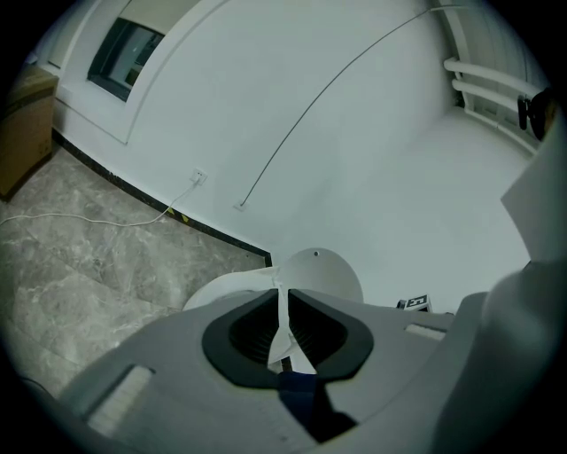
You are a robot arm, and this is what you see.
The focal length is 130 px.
**Say how much deeper pixel (294, 232) sits than pixel (253, 124). Measure in centimetres. Roughly is fine. Number only.**
68

**how far away is pixel (390, 298) from the camera in this shot
Measure in centimetres. Roughly is fine. Number only.**
60

**Figure out whether pixel (390, 267) or pixel (306, 216) is nearer the camera.**
pixel (390, 267)

**How far would I have to move to get from pixel (390, 298) to pixel (178, 235) in a straight line (centimetres)? Roughly is fine. Number only.**
146

**Could you estimate how far pixel (182, 257) is from the camera (centimetres)? Roughly is fine. Number only.**
77

**How far off is pixel (178, 235) from whoever took this picture (centimetres)? Roughly is fine. Number only.**
84

